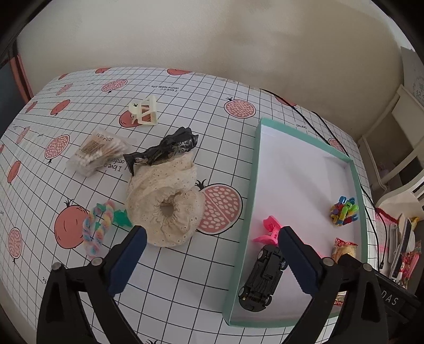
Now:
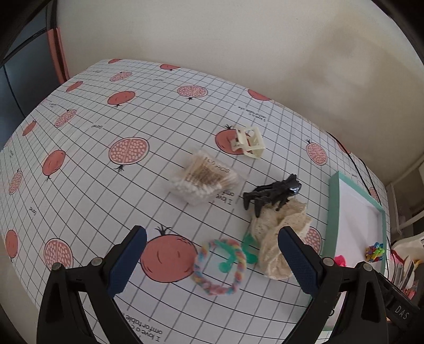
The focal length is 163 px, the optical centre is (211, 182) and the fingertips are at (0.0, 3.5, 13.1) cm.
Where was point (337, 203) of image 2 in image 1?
[258, 150]
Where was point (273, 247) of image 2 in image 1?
[135, 202]
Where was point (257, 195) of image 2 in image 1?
[139, 155]
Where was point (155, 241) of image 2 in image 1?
[63, 213]
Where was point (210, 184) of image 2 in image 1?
[91, 153]
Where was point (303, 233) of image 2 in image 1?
[167, 181]
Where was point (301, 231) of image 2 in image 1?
[165, 178]
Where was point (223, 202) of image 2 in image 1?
[114, 170]
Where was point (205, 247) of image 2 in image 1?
[91, 211]
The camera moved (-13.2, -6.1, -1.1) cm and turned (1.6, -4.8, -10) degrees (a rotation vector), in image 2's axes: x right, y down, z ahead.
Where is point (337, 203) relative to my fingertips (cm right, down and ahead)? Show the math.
Match in image 1: (258, 150)
Lens distortion: too large to triangulate
Estimated depth ~ 22.0 cm
Right of the camera ~ 22.0 cm
Down from the camera ~ 3.6 cm
Offset = (right, down, depth) - fingertips = (22.0, 3.6, 22.0) - (0.0, 3.5, 13.1) = (22.0, 0.1, 8.9) cm
Would closing now pinch that exact spot? no
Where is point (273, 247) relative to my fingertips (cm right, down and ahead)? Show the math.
Match in image 1: (135, 202)
Lens distortion: too large to triangulate
Estimated depth ~ 16.0 cm
Right of the camera ~ 6.8 cm
Down from the camera ~ 7.2 cm
Offset = (right, down, depth) - fingertips = (6.8, 7.2, 16.0) - (0.0, 3.5, 13.1) = (6.8, 3.7, 2.9) cm
Would closing now pinch that exact spot? no
